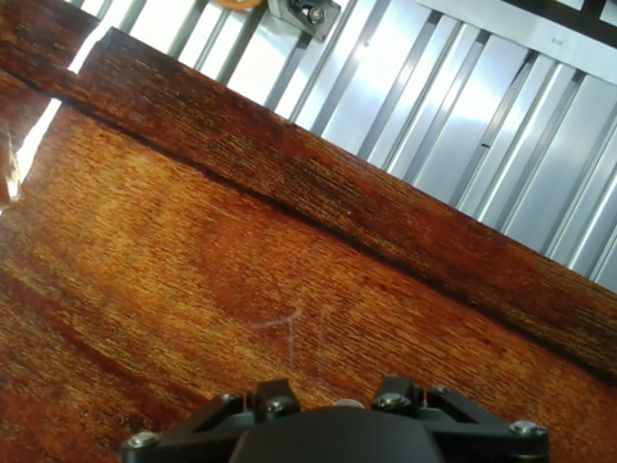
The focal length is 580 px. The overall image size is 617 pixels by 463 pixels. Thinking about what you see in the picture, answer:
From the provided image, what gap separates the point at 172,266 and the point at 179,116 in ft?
0.37

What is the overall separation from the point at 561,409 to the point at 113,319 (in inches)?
13.67

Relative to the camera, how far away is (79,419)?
1.465ft

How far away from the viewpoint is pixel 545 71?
1.443 ft

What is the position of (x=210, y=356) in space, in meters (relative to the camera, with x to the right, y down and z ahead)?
(-0.074, 0.094, 0.444)

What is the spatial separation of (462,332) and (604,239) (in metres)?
0.13

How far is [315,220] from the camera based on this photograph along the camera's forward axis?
44.2 centimetres

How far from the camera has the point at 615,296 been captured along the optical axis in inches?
17.29

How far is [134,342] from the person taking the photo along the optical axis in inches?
17.52

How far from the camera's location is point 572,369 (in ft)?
1.44

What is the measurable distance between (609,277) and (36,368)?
1.444 ft

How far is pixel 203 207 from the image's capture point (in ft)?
1.45

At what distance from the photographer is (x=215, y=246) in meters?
0.44

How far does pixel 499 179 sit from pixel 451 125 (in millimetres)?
56

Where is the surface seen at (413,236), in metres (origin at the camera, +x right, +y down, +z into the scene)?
(0.080, 0.003, 0.441)

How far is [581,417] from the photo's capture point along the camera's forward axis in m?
0.44

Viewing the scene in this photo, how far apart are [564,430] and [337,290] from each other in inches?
8.16

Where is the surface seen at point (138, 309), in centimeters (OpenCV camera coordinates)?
(-12.7, 5.8, 44.5)
